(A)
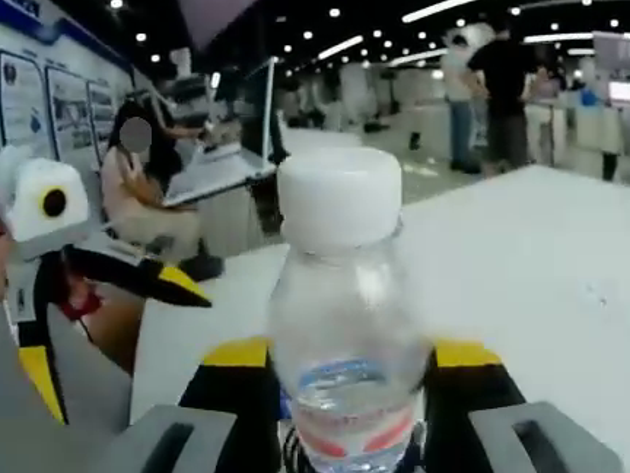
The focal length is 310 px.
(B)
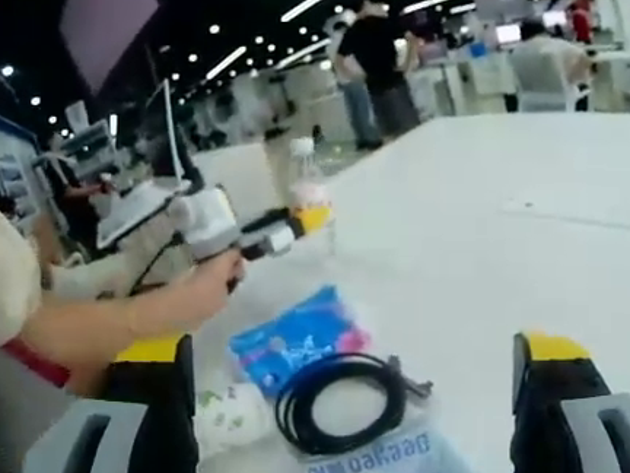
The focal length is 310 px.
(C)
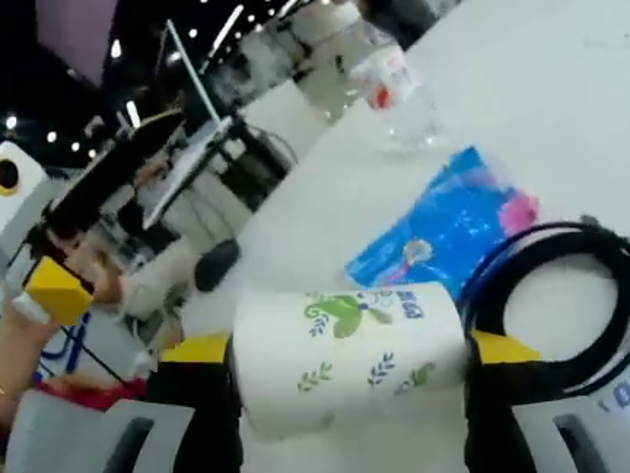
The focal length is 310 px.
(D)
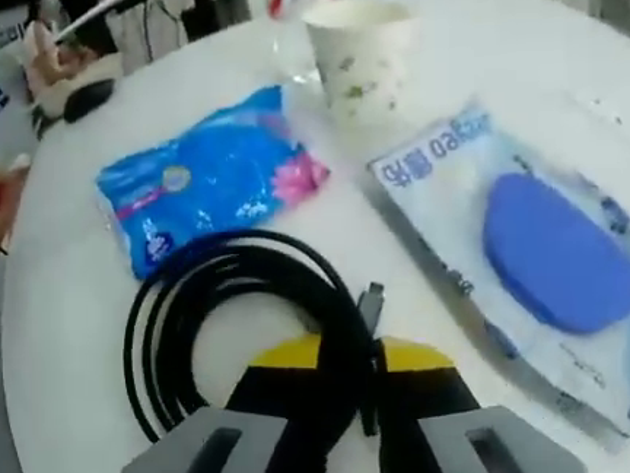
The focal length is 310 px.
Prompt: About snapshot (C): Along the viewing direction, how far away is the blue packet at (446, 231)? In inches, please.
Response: 7.7 in

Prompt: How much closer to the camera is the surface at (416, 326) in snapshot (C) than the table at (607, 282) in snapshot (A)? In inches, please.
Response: 7.8 in

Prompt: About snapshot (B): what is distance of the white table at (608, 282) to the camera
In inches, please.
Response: 7.9 in

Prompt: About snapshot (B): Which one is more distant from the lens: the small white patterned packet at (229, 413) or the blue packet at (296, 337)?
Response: the blue packet

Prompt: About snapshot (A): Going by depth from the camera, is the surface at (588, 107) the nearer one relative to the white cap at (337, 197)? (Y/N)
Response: N

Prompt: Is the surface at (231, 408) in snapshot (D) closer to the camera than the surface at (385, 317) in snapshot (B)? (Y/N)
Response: Y

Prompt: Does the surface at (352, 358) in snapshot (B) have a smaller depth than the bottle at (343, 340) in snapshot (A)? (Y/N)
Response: N

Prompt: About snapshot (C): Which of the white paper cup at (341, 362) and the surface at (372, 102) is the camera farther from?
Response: the surface at (372, 102)

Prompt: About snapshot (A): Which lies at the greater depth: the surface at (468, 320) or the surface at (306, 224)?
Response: the surface at (468, 320)

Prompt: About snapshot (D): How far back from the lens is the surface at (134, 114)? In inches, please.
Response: 11.4 in

